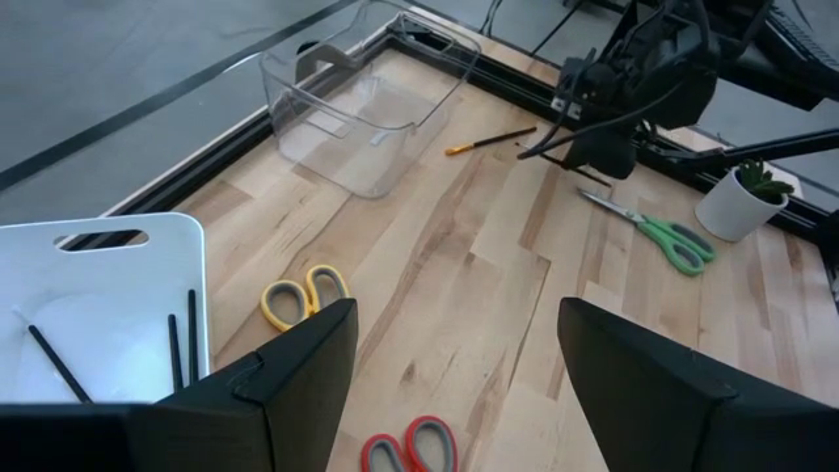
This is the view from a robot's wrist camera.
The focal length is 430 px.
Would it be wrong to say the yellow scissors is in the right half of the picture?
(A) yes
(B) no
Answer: A
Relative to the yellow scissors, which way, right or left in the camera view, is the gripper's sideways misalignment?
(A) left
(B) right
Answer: B
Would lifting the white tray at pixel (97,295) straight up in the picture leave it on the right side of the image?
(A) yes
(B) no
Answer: B
